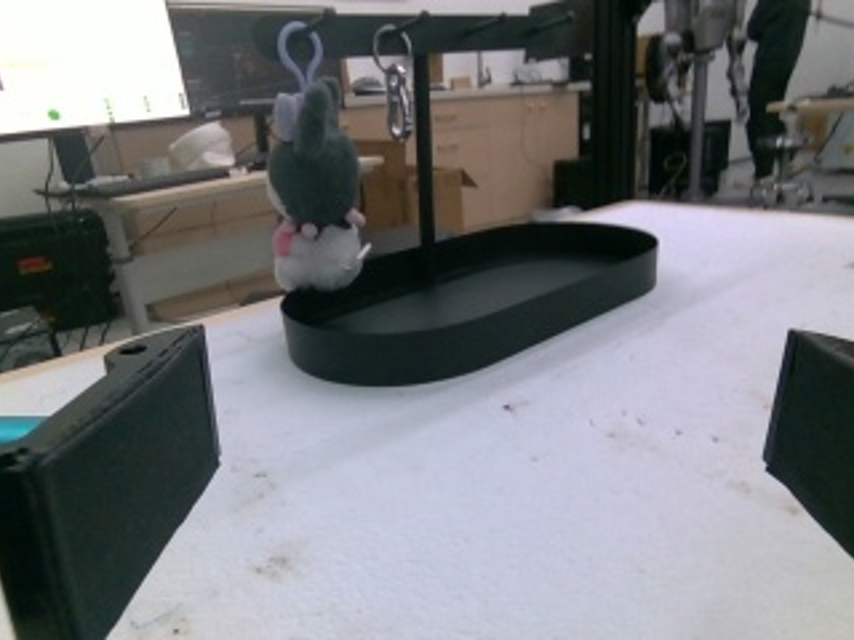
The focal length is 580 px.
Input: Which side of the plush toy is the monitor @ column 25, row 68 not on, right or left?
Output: Right
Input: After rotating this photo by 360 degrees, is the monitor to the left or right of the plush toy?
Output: Left
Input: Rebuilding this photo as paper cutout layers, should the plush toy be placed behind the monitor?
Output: No
